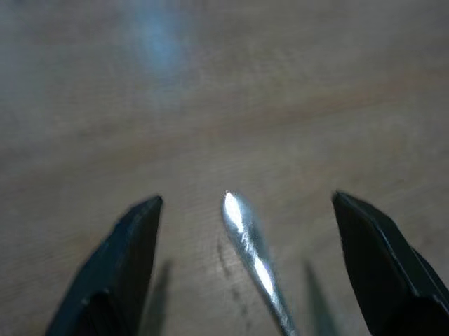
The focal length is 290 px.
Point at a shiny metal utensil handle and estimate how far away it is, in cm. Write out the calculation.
Position in the image: (240, 220)
Endpoints: (230, 191), (276, 321)
Size in pixels = √((276 − 230)² + (321 − 191)²) = 138 px
True size ≈ 8.1 cm
Distance from the camera = focal length × true size ÷ size in pixels = 290 × 8.1 ÷ 138 = 17.0 cm
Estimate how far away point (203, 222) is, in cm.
17.9
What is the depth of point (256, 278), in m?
0.159
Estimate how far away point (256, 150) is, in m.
0.212
